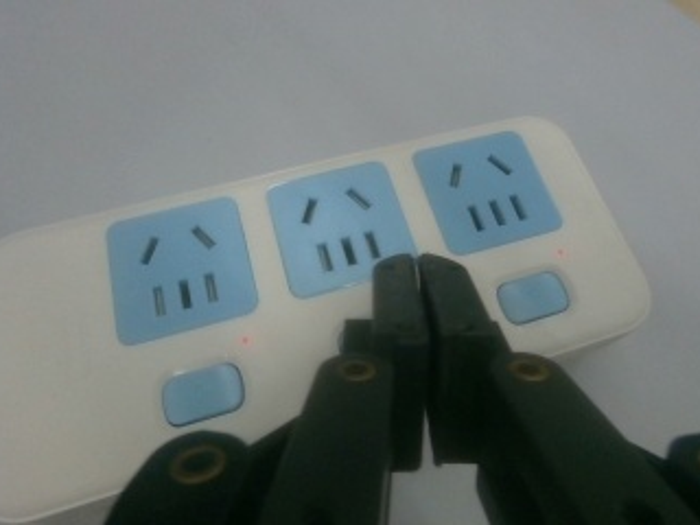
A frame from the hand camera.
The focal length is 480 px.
- For the spot at (x=313, y=307) and the spot at (x=550, y=405), how much farther from the camera is the first? Reply in plain English.
- The spot at (x=313, y=307) sits deeper in the scene than the spot at (x=550, y=405), by 58 mm.
- Does the gap between the lens and the spot at (x=254, y=156) exceed 100 mm?
- yes
- Give me the range from the camera to the spot at (x=193, y=270). Reply in plain English.
- Relative to the camera, the spot at (x=193, y=270) sits at a depth of 122 mm.
